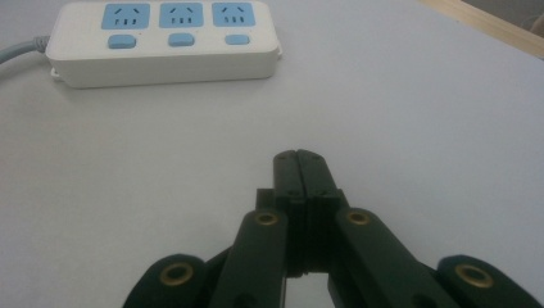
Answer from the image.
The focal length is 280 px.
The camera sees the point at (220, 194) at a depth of 7.1 inches.
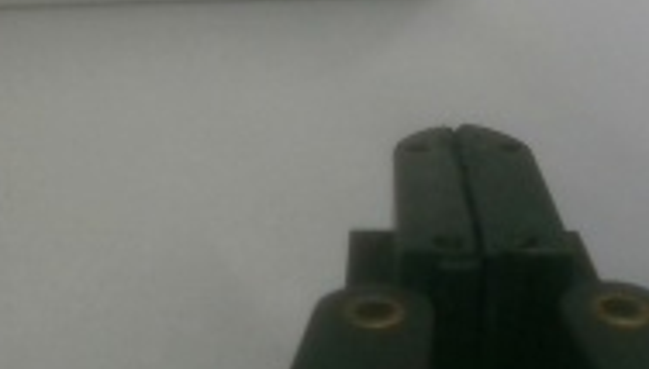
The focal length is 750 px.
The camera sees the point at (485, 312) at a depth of 3.1 inches.
